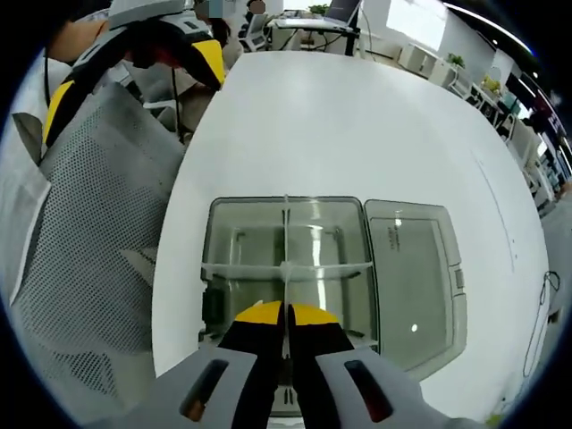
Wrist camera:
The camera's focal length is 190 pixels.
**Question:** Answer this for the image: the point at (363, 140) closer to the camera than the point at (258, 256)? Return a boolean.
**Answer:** False

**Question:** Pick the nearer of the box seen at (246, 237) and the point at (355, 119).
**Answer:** The box seen at (246, 237)

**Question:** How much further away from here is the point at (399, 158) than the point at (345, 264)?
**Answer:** About 6.6 centimeters

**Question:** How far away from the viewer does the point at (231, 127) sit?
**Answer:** About 25.0 centimeters

